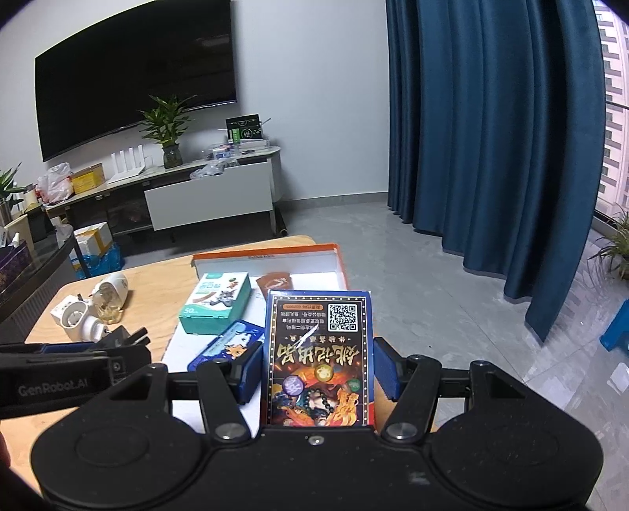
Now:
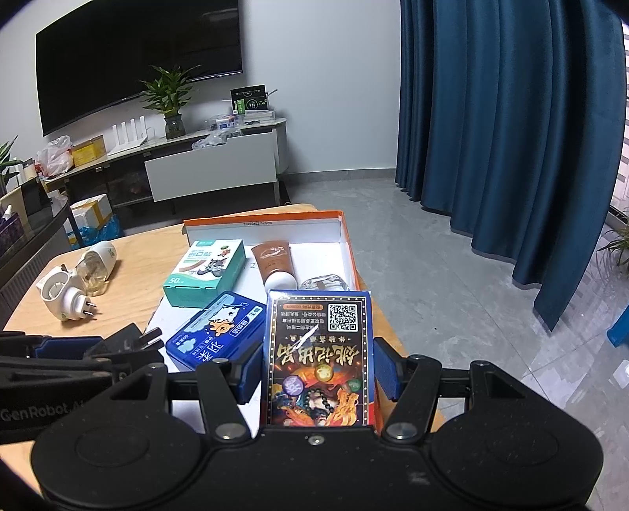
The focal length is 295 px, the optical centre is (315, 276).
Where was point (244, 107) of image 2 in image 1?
[239, 136]
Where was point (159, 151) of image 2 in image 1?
[157, 181]
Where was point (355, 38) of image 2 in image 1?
[345, 65]
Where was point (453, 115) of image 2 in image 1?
[441, 138]
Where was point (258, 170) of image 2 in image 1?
[254, 199]
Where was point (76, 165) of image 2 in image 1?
[77, 193]
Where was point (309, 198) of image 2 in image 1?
[304, 224]
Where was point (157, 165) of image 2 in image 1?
[157, 195]
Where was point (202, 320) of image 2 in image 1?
[218, 345]
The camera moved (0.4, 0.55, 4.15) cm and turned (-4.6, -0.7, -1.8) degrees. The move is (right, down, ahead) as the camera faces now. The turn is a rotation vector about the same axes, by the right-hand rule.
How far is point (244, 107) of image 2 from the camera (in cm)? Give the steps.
Match in image 1: (239, 136)
Lens distortion: too large to triangulate
Depth by eye ≈ 133.9 cm
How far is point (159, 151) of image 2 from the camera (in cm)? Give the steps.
Match in image 1: (157, 181)
Lens distortion: too large to triangulate
Depth by eye ≈ 116.5 cm
